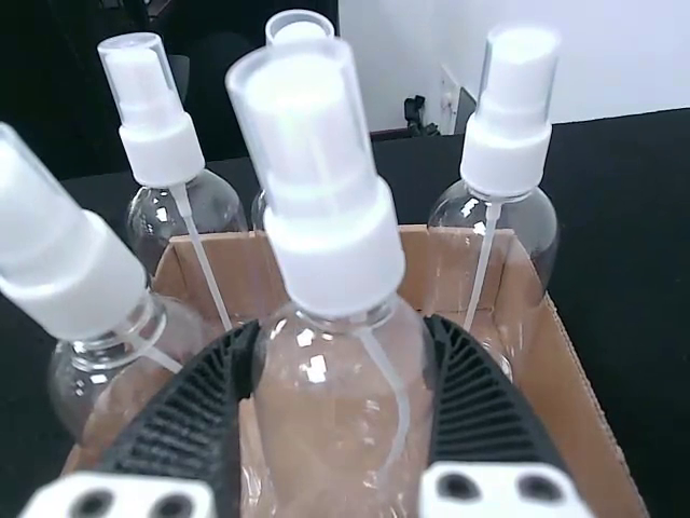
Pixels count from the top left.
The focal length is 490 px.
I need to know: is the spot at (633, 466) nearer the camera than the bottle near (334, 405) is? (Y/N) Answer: N.
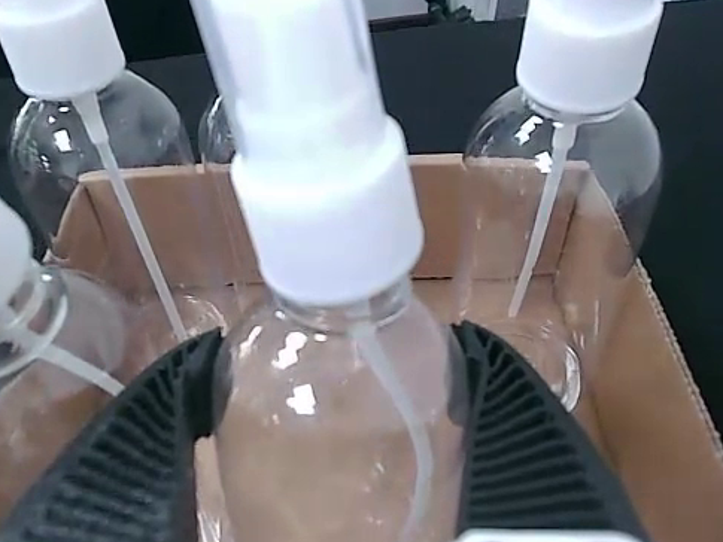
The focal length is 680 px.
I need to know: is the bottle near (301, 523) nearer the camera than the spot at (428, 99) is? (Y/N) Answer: Y.
